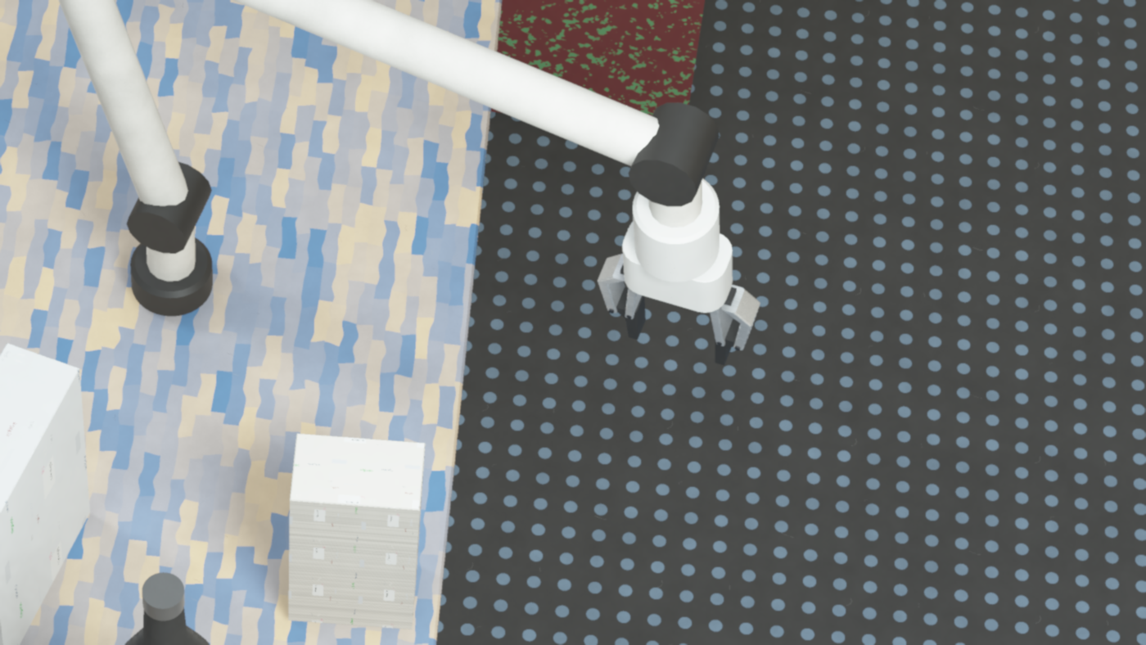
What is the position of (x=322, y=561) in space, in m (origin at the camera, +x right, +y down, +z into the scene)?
(-0.196, 0.187, 2.916)

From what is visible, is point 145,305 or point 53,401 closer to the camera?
point 53,401

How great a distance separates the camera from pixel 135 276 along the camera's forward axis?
10.282 ft

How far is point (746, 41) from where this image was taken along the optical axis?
4207 mm

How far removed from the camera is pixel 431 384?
3.132m

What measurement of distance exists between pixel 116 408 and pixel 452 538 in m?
0.774

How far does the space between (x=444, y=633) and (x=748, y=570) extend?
1.049 feet

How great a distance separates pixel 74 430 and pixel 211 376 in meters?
0.233

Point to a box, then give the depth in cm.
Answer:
(354, 530), 287.6 cm

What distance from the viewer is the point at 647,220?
281.0cm

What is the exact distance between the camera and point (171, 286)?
10.261 ft

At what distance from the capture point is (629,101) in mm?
4089

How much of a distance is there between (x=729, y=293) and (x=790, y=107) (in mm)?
1281

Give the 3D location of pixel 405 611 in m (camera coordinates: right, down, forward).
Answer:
(-0.133, 0.230, 2.974)

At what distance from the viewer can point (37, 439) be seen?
282.5 centimetres

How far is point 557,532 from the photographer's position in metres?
3.825

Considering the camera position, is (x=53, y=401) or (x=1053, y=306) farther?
(x=1053, y=306)

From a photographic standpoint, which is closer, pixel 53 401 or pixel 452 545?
pixel 53 401
